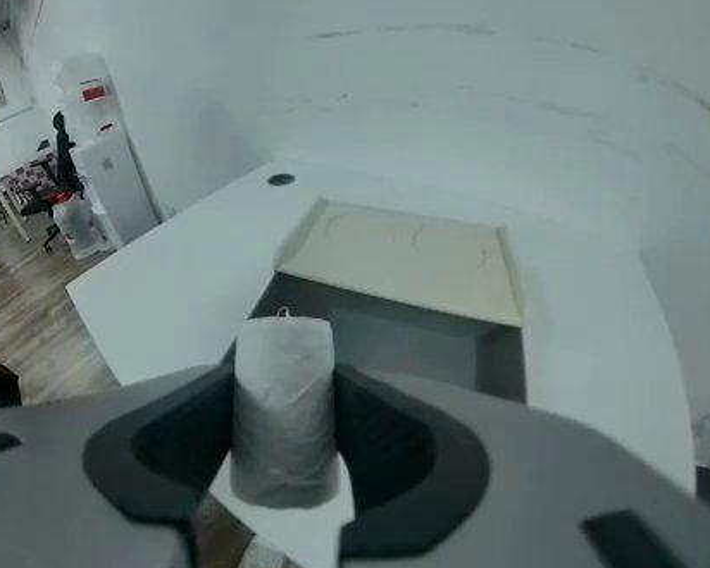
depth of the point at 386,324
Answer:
283 millimetres
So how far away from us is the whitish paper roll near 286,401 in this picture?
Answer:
98 millimetres
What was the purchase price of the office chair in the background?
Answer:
The price of the chair cannot be determined from the photo.
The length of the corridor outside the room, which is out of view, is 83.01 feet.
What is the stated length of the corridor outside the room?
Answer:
The stated length of the corridor is 83.01 feet.
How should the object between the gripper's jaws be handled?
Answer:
It should be held with gentle, even pressure so that it is neither crushed nor dropped.
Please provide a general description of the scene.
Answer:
A gripper holds a whitish, roughly cylindrical object above a white table on which an open box with a grey interior and a cream-coloured flap rests. A white wall with faint marks stands behind the table. In the background on the left, a water dispenser and a black chair stand on a wood-patterned floor.
